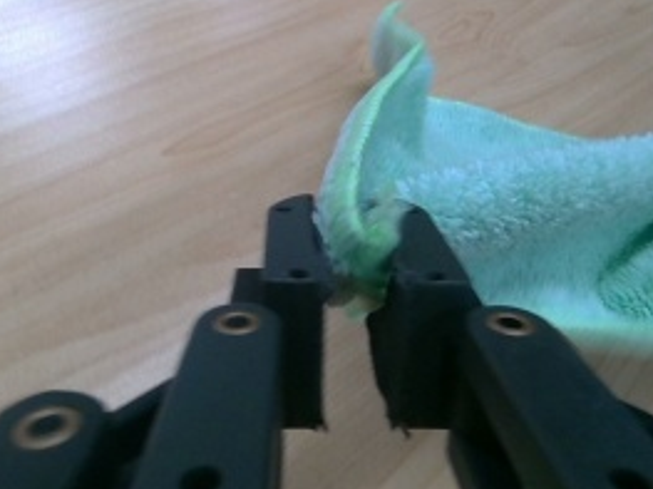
1. I'm trying to figure out how much farther back the spot at pixel (x=150, y=358) is than the spot at pixel (x=435, y=410). Any idea? I need it in millimetres. Reply in plain English.
My estimate is 96 mm.
2. Find the distance between the spot at pixel (x=296, y=366) and the spot at pixel (x=85, y=48). I need it in millimetres. Reply in plain English.
I'd say 249 mm.
3. Check which of the spot at pixel (x=108, y=438) and the spot at pixel (x=276, y=127) is farther from the camera. Reply in plain English.
It would be the spot at pixel (x=276, y=127).
4. depth check: the spot at pixel (x=85, y=48) beyond the spot at pixel (x=296, y=366)?
yes
5. Does the spot at pixel (x=147, y=40) lie beyond 120 mm of the camera?
yes
6. What's the spatial distance between the spot at pixel (x=276, y=127) and the spot at pixel (x=150, y=358)? I need it in millimetres. Reply in plain English.
Around 130 mm, point to point.
